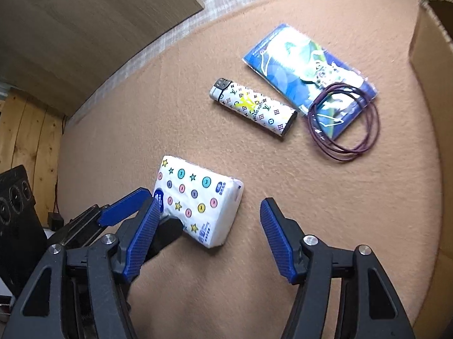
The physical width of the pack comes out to 4.9 cm.
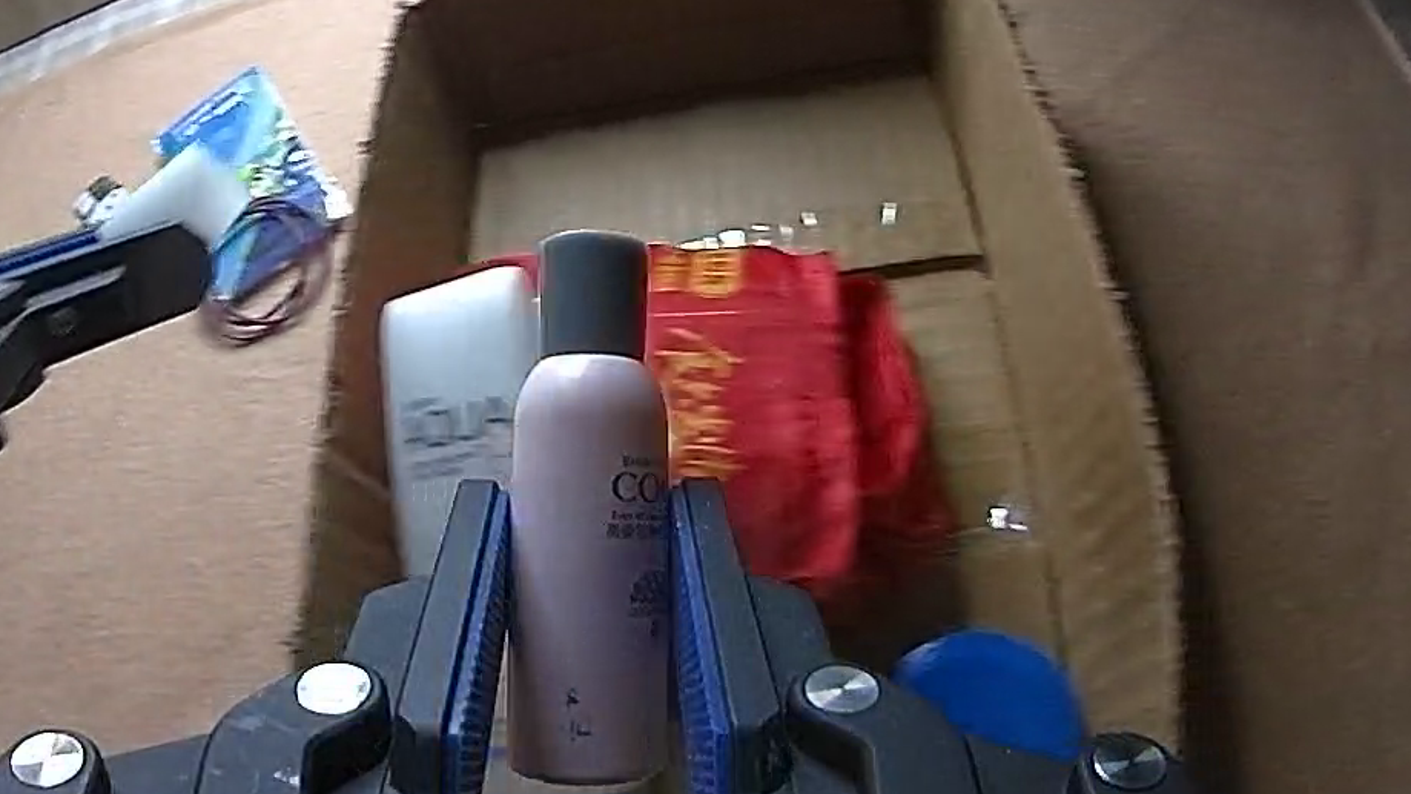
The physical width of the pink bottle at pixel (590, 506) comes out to 1.9 cm.
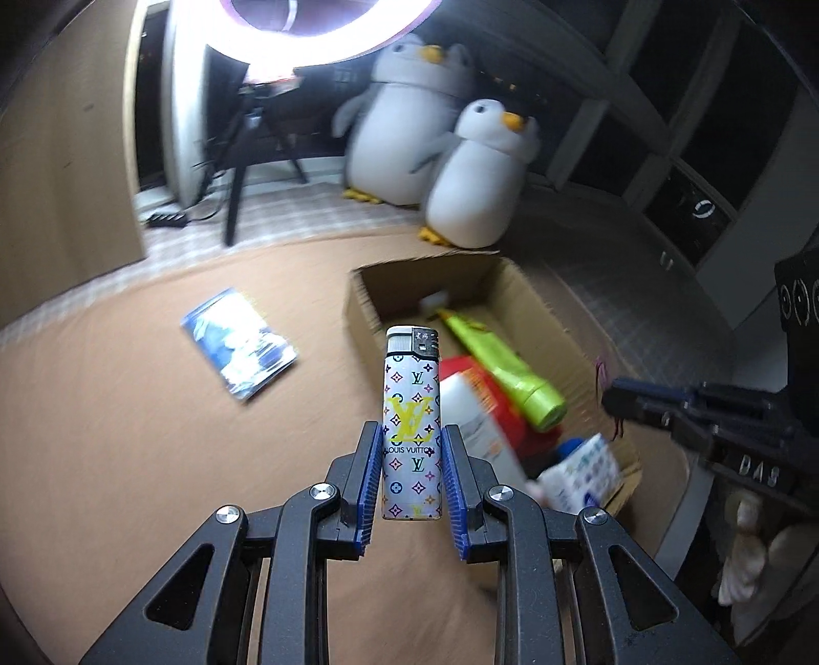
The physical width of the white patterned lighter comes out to 2.2 cm.
